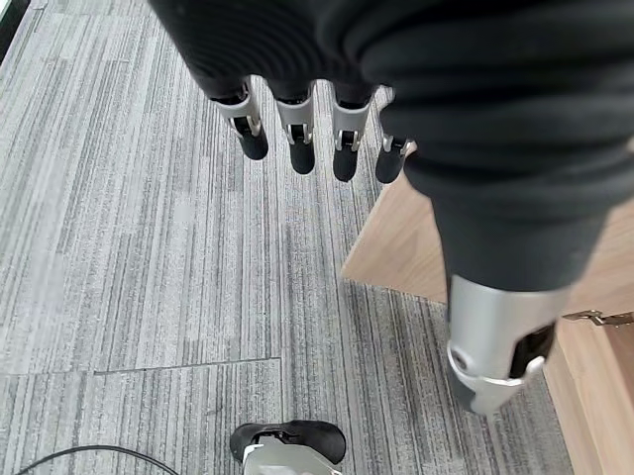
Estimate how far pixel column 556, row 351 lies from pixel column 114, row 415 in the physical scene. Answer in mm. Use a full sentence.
A straight line from pixel column 114, row 415 to pixel column 556, row 351 would be 780 mm long.
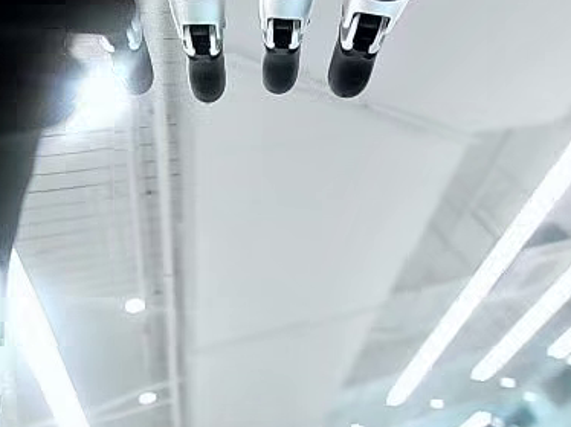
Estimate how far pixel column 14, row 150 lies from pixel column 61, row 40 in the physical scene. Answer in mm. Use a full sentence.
A straight line from pixel column 61, row 40 to pixel column 14, row 150 would be 17 mm long.
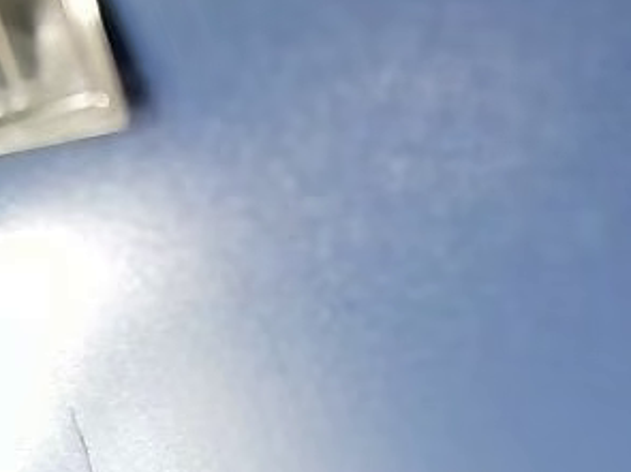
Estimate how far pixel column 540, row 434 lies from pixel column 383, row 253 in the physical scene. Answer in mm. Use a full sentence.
A straight line from pixel column 383, row 253 to pixel column 540, row 434 would be 32 mm long.
